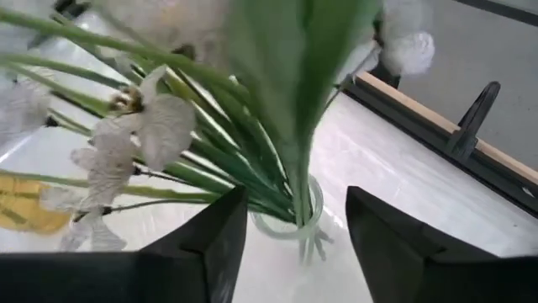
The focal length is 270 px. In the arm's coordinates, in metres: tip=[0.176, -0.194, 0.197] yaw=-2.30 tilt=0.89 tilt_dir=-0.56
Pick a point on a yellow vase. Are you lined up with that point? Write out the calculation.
Yellow vase: pixel (23, 215)
Where the gripper would land if lowered straight down: (320, 262)
Offset right in the picture ≈ -0.350 m
Offset up in the picture ≈ 0.056 m
Picture right, in the arm's axes = (cos(yaw), sin(yaw)) = (cos(-2.30), sin(-2.30)) = (-0.666, -0.746)
Picture up, in the arm's axes = (-sin(yaw), cos(yaw)) = (0.746, -0.666)
Move = offset right · picture right + offset up · picture up = -0.350 · (-0.666, -0.746) + 0.056 · (0.746, -0.666) = (0.275, 0.224) m
Target = tip + move = (0.176, -0.194) + (0.275, 0.224) = (0.451, 0.030) m
Distance to move = √(0.275² + 0.224²) = 0.355 m
Lined up (within 0.02 m)? 0.355 ≥ 0.02, so no
